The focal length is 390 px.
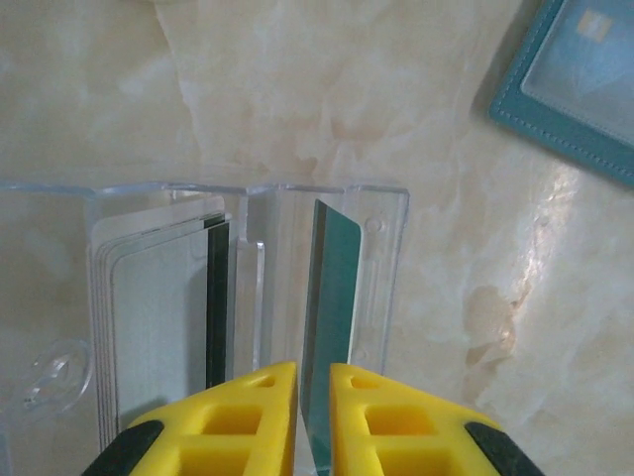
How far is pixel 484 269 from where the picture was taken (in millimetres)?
172

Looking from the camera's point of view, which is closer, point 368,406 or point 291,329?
point 368,406

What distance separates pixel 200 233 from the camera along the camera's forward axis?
3.94 inches

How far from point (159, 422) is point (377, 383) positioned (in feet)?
0.136

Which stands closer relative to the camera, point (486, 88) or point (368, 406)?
point (368, 406)

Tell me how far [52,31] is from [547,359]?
25.7cm

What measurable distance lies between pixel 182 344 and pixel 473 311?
0.133m

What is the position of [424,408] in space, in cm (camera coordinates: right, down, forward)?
(2.1, 3.0, 7.0)

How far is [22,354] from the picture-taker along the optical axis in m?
0.186

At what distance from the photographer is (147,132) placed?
162 millimetres

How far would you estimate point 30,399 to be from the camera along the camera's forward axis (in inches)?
7.54

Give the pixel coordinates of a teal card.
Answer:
[332,298]

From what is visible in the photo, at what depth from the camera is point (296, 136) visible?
0.529 ft

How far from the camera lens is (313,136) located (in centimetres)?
16.1

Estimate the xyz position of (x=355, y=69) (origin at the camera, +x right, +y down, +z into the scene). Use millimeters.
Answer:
(18, -68, 155)

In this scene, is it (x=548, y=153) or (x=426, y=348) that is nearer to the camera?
(x=548, y=153)

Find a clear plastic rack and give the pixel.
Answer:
(381, 258)

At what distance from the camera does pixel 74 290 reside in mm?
178
